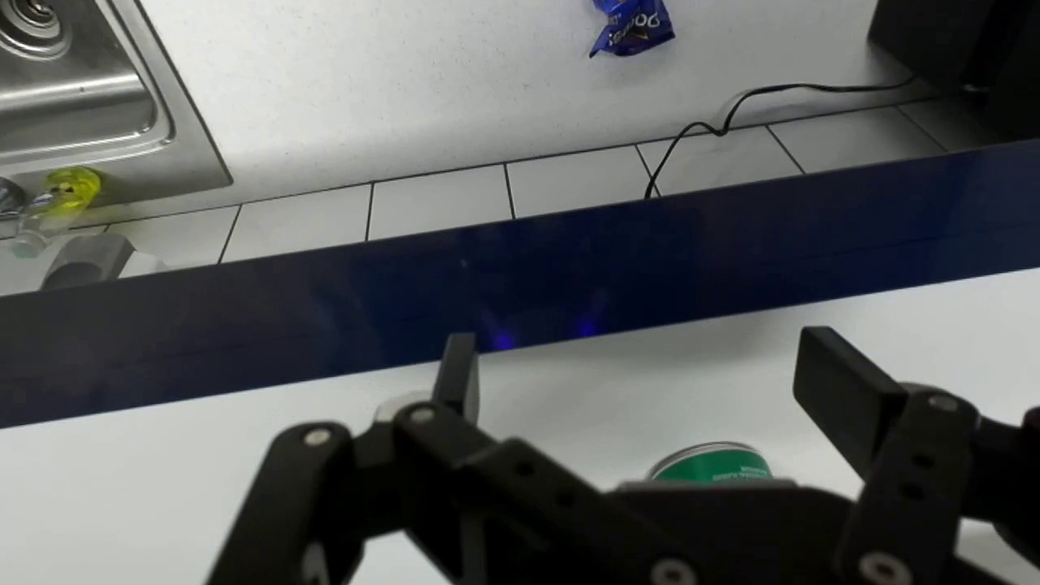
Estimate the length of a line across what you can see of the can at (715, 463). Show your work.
Real size ≈ 4.9 cm
Edge pixels: (653, 466), (765, 461)
Apparent size = sqrt((765 - 653)^2 + (466 - 461)^2) = 112 px
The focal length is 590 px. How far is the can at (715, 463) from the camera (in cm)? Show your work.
Distance from the camera = focal length * real size / apparent size = 590 * 4.9 / 112 = 25.8 cm
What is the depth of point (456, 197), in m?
0.85
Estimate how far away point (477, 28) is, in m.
0.76
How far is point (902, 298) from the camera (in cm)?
21.4
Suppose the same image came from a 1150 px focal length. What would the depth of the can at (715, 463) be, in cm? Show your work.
Distance from the camera = focal length * real size / apparent size = 1150 * 4.9 / 112 = 50.3 cm
